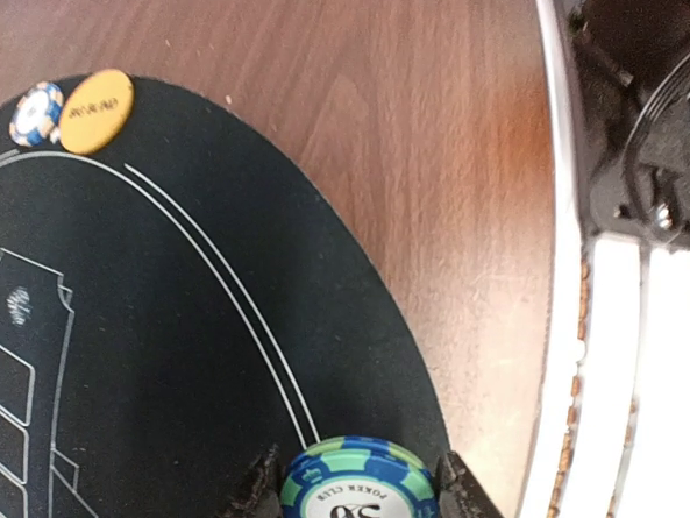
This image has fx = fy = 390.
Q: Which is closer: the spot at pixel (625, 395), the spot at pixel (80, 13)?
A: Between the spot at pixel (625, 395) and the spot at pixel (80, 13), the one that comes first in depth is the spot at pixel (625, 395).
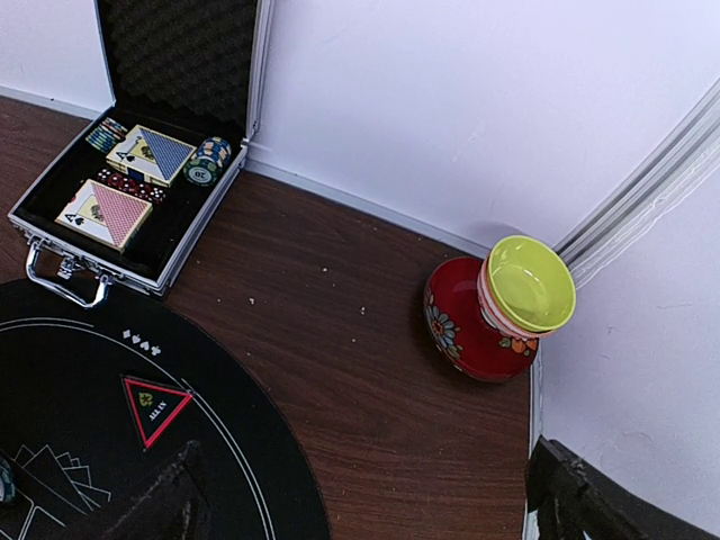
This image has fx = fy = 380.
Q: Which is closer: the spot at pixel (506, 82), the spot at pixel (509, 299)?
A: Between the spot at pixel (506, 82) and the spot at pixel (509, 299), the one that comes first in depth is the spot at pixel (506, 82).
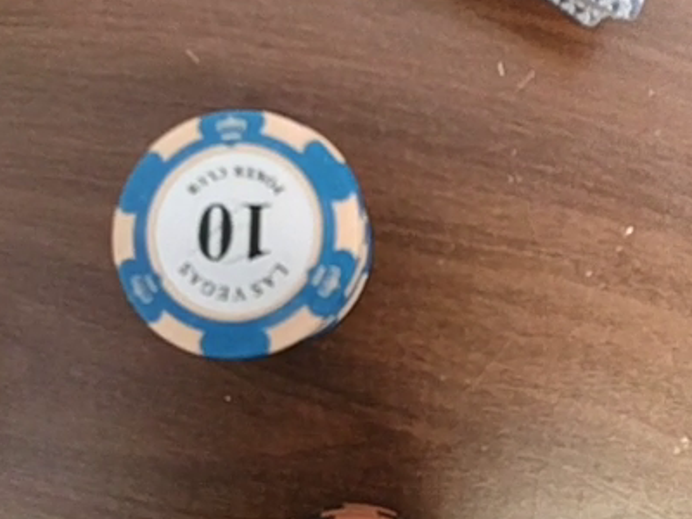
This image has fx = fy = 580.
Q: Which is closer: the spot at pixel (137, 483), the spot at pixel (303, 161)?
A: Between the spot at pixel (137, 483) and the spot at pixel (303, 161), the one that comes first in depth is the spot at pixel (303, 161).
